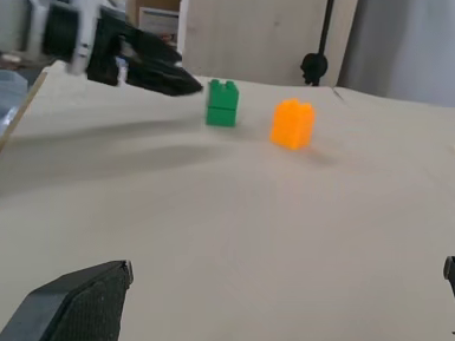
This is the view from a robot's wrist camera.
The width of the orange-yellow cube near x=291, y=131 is 0.041 m.
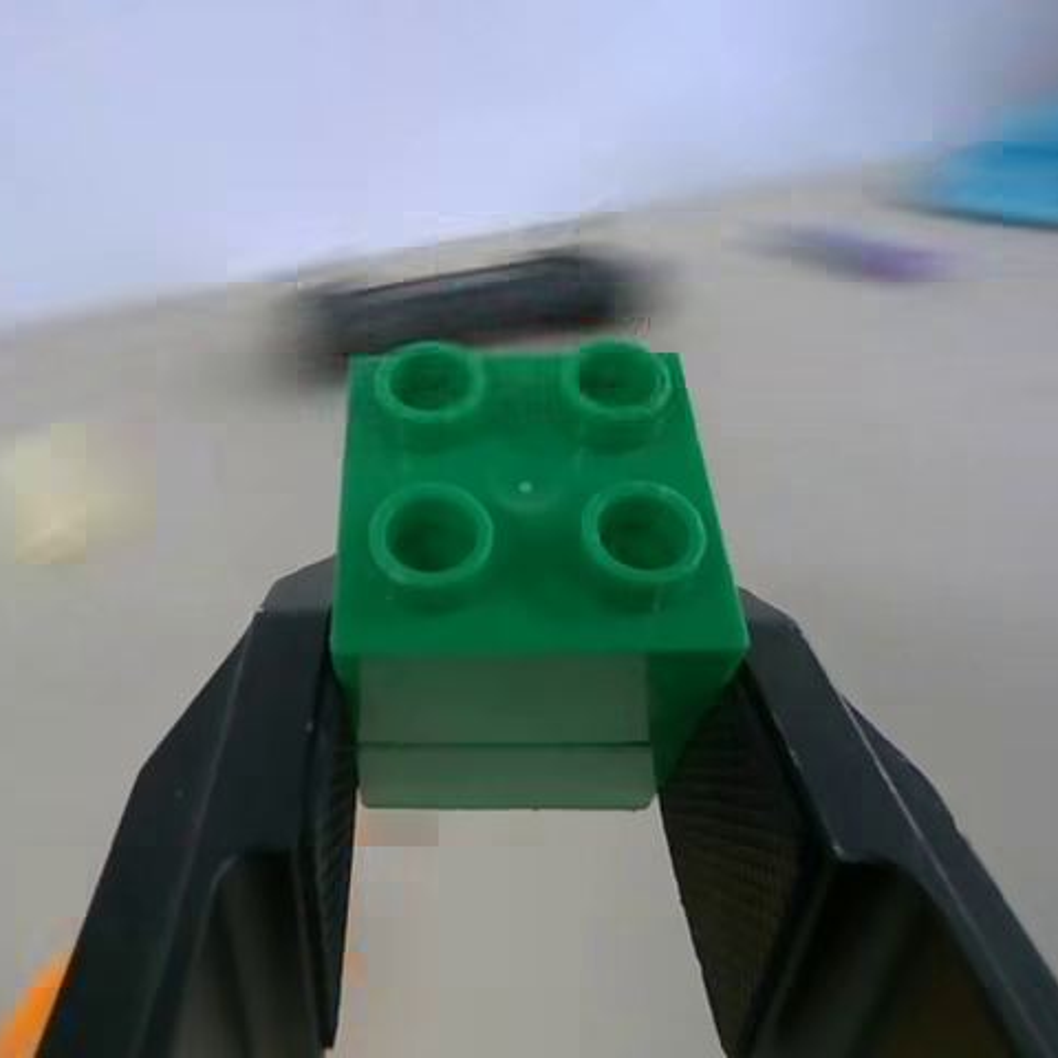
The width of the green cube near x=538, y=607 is 0.032 m.
